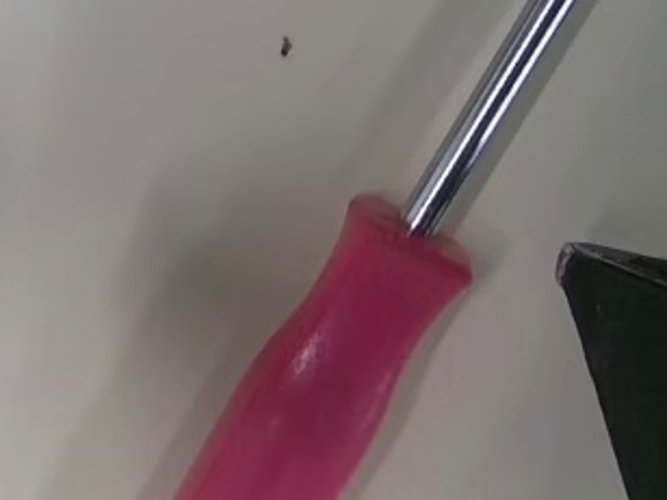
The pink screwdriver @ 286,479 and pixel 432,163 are 46 millimetres apart.
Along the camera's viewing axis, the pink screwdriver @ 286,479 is 115 millimetres out.
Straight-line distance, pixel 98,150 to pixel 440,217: 49 millimetres.
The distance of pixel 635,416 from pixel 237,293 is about 56 millimetres.
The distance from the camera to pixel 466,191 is 118 millimetres.
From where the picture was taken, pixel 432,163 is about 117 millimetres away.
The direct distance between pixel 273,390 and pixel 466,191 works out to 37 millimetres.
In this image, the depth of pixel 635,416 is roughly 93 millimetres.
